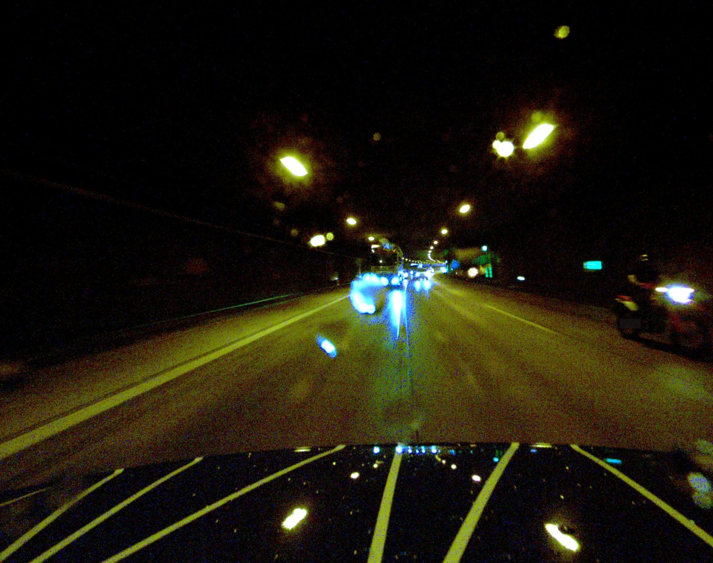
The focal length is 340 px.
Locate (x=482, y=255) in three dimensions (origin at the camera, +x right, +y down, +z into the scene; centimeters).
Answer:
(1420, -288, 3657)

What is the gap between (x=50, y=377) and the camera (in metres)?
6.67

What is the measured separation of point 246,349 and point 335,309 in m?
7.65

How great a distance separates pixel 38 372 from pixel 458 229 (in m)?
26.8

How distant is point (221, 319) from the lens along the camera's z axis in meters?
12.9

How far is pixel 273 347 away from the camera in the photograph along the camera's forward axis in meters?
8.09

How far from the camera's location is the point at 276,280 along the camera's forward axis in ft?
67.9

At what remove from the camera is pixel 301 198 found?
1471cm

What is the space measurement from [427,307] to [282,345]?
28.3ft

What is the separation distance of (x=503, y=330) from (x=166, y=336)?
30.0 feet

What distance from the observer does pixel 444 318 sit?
1154 cm

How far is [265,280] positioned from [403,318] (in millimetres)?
9999

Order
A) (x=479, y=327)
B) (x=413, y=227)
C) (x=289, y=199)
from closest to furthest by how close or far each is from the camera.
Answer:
(x=479, y=327) → (x=289, y=199) → (x=413, y=227)

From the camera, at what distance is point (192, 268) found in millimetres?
13093

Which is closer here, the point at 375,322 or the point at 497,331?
the point at 497,331

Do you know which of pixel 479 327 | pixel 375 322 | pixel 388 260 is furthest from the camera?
pixel 388 260

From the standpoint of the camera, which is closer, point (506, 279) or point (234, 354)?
point (234, 354)

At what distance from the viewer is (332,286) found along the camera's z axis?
3470 centimetres

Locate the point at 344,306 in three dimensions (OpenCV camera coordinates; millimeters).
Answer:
(-533, 1196, 16652)

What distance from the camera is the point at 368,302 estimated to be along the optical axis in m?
17.8

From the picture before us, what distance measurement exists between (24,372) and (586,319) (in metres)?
11.4

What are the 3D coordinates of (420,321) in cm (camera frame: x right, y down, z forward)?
(211, 132, 1085)

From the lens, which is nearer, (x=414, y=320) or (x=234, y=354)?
(x=234, y=354)
